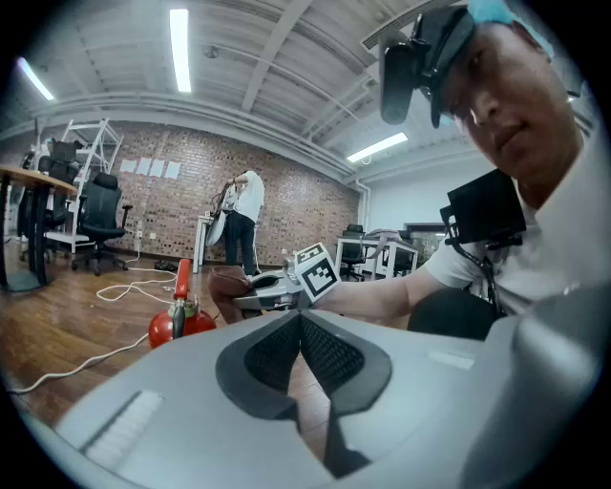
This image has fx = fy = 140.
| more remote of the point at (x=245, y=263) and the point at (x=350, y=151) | the point at (x=350, y=151) |
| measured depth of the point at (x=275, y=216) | 2.55 m |
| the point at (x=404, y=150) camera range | 2.29 m |
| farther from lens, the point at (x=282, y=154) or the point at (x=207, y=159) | the point at (x=282, y=154) |
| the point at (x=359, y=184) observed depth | 3.16 m |
